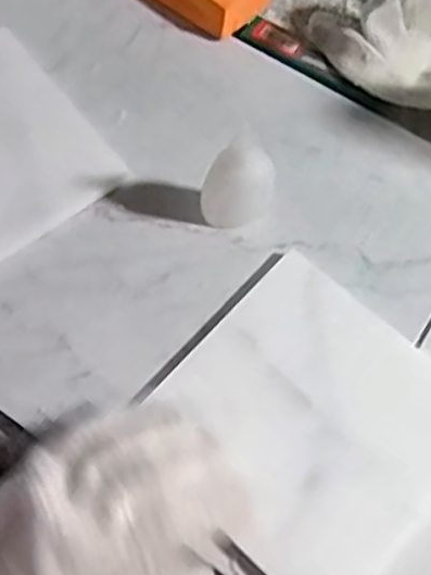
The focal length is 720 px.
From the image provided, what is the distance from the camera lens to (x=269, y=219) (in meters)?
0.46

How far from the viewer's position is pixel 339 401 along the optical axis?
0.41 m

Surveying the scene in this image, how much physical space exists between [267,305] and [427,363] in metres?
0.10

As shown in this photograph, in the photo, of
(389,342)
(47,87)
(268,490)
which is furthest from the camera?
(47,87)

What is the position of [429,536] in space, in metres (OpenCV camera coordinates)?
(0.113, 0.132, 0.386)

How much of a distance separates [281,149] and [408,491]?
0.23 metres

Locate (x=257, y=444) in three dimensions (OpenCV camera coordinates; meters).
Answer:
(0.023, 0.086, 0.395)

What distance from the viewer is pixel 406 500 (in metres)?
0.39

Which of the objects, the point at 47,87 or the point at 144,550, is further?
the point at 47,87

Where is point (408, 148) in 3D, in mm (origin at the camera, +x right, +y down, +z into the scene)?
(131, -94, 493)

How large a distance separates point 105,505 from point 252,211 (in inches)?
7.80

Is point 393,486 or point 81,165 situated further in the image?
point 81,165

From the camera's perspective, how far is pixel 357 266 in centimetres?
45.0

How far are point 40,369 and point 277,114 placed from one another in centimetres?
23.3

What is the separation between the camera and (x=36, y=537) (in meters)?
0.31

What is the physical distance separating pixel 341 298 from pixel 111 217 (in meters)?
0.15

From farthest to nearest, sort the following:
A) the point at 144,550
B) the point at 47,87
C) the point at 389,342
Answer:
the point at 47,87, the point at 389,342, the point at 144,550

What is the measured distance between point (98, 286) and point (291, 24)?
0.840ft

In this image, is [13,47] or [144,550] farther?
[13,47]

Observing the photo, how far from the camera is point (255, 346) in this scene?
41.9cm

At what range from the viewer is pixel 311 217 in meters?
0.46

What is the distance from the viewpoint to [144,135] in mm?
479

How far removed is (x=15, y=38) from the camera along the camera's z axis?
1.641 ft
